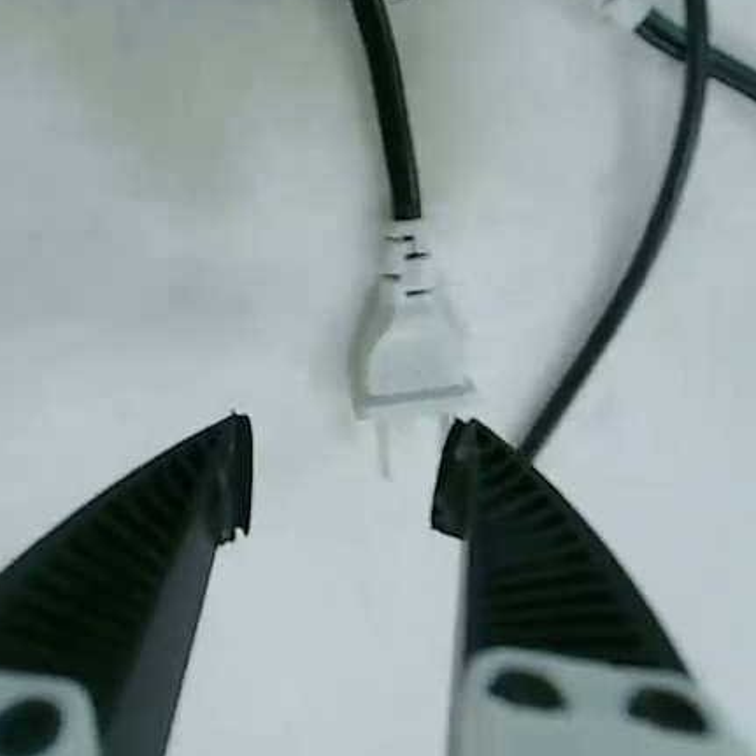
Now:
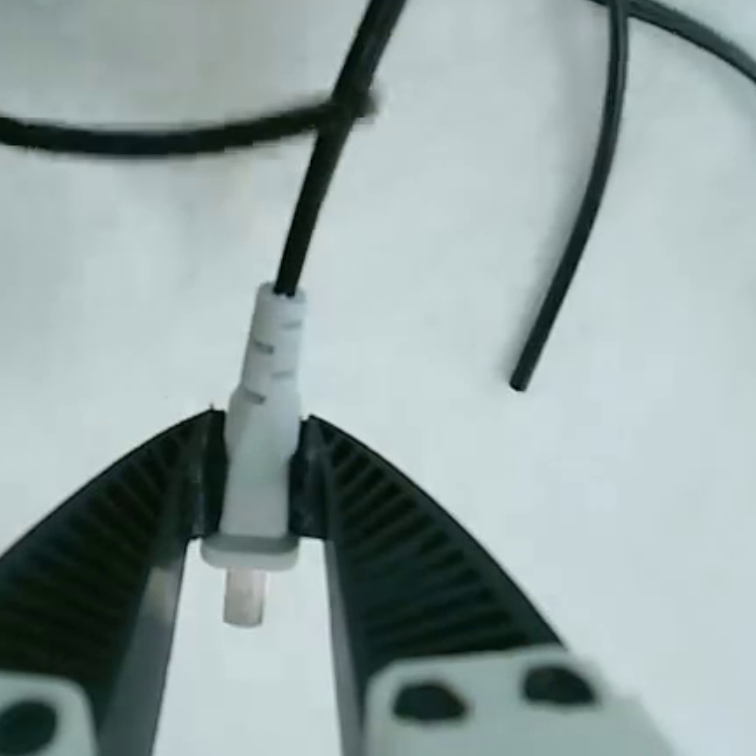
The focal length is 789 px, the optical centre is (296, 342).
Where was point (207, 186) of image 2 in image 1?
[211, 205]
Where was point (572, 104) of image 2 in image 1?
[630, 166]
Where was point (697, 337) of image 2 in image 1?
[726, 433]
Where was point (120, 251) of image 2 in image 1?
[104, 264]
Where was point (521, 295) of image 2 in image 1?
[543, 366]
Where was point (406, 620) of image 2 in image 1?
on the gripper
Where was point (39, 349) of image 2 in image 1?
[2, 360]
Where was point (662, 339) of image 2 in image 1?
[688, 431]
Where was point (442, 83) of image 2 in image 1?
[489, 125]
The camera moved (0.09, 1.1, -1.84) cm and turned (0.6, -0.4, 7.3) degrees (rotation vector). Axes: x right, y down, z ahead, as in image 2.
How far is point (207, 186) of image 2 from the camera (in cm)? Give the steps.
Match in image 1: (211, 205)
Lens distortion: small
With the camera's turn undone = (211, 205) rotated by (-0.6, 0.4, -7.3) degrees = (201, 225)
Shift in y = 225 - 186 = 39 px
Pixels from centre = 225 - 342 = -117 px
Depth = (focal length × move down - pixels from centre × move ahead) / shift = (789 × 1.1 - (-117) × (-1.84)) / 39 = (867.9 - 215.28) / 39 = 652.62 / 39 = 16.7 cm
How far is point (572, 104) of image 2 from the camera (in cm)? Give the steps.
Match in image 1: (630, 166)
Lens distortion: small
With the camera's turn undone = (630, 166) rotated by (-0.6, 0.4, -7.3) degrees = (611, 133)
Shift in x = 611 - 572 = 39 px
Pixels from centre = 611 - 296 = 315 px
Depth = (focal length × move right - pixels from centre × move ahead) / shift = (789 × 0.09 - 315 × (-1.84)) / 39 = (71.01 - (-579.6)) / 39 = 650.61 / 39 = 16.7 cm
